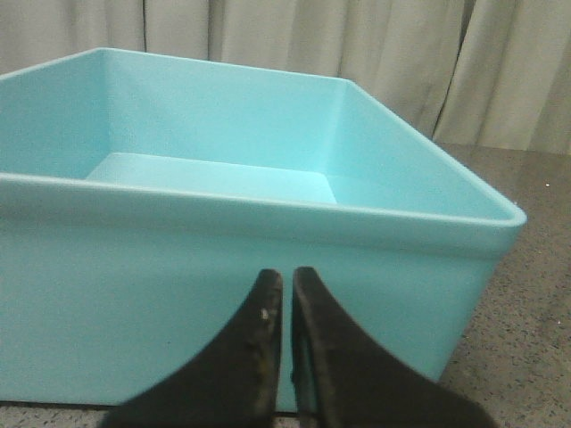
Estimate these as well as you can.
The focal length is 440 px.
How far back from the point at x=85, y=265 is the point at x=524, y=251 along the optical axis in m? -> 0.226m
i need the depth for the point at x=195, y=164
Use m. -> 0.443m
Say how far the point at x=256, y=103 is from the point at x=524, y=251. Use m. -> 0.273m
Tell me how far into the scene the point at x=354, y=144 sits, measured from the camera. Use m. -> 0.364m
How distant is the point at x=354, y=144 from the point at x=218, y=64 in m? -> 0.155m
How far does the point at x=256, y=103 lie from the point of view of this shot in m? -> 0.432m
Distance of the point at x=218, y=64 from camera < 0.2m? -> No
